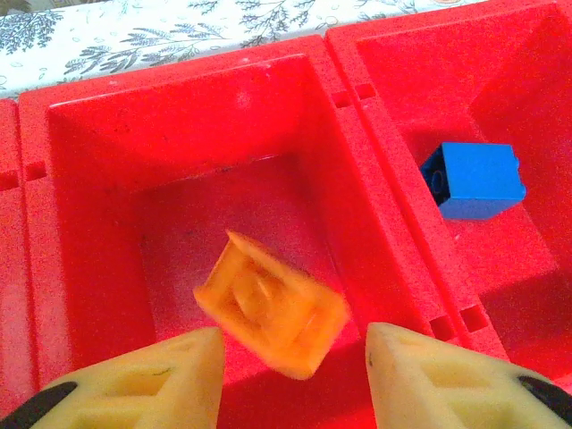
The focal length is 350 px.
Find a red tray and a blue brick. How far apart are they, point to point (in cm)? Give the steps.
Red tray: at (477, 73), depth ≈ 19.0 cm
Blue brick: at (471, 178), depth ≈ 17.5 cm
Offset in the image plane ≈ 6.0 cm
Depth offset = 19.0 - 17.5 = 1.5 cm
Straight-line distance = √(offset in the image plane² + depth offset²) = √(6.0² + 1.5²) = 6.2 cm
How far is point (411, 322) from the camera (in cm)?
11.5
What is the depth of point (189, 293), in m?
0.18
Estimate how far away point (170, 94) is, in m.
0.14
